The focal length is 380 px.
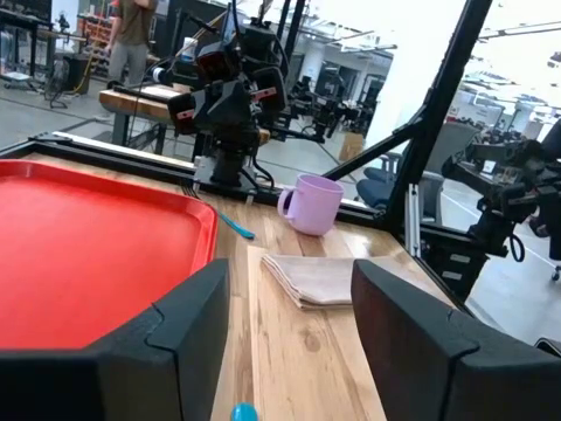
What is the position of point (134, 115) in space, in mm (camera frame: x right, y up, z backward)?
(-627, 409, -1599)

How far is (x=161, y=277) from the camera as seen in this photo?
16.60 inches

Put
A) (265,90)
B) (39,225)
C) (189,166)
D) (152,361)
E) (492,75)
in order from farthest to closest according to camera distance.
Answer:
(492,75)
(189,166)
(265,90)
(39,225)
(152,361)

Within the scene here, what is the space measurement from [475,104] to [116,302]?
5056 millimetres

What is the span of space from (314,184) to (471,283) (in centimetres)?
46.3

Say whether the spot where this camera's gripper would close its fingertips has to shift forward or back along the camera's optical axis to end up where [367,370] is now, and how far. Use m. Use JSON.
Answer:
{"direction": "forward", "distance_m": 0.266}

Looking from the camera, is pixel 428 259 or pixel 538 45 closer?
pixel 428 259

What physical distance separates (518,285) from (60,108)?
511.0 cm

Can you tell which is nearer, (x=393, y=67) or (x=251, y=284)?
(x=251, y=284)

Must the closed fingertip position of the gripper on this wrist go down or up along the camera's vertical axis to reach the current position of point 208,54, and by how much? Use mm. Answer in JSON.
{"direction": "up", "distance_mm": 249}

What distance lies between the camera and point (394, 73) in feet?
13.76

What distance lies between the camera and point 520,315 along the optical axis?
2.81m

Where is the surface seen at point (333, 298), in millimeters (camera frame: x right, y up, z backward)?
(64, -108, -466)

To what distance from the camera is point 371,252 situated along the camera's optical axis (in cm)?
68.0

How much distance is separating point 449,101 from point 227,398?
639 millimetres

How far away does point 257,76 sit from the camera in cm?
54.8

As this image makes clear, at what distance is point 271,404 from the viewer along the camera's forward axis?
30.3 centimetres

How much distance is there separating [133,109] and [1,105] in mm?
3295

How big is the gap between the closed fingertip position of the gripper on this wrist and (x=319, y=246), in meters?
0.53

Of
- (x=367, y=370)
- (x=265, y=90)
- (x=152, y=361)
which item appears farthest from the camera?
(x=265, y=90)

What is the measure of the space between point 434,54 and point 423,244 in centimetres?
363.2

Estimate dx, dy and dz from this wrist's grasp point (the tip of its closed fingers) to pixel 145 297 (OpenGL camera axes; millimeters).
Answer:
(-143, -69, -270)

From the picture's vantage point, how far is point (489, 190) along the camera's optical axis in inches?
34.19

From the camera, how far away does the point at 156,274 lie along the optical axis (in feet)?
1.40

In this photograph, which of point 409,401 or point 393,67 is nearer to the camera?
point 409,401

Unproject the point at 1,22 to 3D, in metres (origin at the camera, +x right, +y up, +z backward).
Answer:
(-3.335, 2.246, -4.345)

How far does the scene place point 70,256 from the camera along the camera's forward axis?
40.9cm
